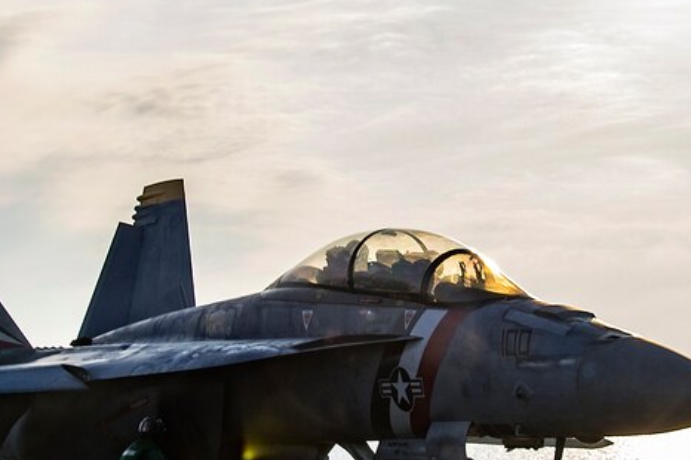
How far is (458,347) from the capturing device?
17.7 m

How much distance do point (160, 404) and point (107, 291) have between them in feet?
29.1

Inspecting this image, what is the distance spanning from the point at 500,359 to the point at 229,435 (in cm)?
404

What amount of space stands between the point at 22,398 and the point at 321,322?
4918 mm

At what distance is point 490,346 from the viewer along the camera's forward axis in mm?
17433

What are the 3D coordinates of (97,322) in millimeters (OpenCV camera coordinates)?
(-4333, 1619, 28854)

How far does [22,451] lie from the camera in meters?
22.0

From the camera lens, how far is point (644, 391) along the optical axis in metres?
15.8

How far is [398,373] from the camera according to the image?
59.8 feet

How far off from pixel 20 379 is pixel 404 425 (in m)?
5.69

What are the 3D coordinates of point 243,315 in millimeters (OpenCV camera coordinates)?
(-1270, 1068, 20710)

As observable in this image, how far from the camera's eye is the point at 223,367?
62.6 feet

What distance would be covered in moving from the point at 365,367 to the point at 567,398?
2.87 metres

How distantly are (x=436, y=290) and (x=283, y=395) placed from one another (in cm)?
230

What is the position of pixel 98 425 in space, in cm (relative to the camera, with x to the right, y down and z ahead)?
(-313, 247, 2092)

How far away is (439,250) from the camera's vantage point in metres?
18.9

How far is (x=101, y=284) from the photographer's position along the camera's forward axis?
28939 millimetres

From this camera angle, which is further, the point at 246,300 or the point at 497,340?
the point at 246,300

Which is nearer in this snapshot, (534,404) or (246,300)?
(534,404)

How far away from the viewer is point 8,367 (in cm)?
2276
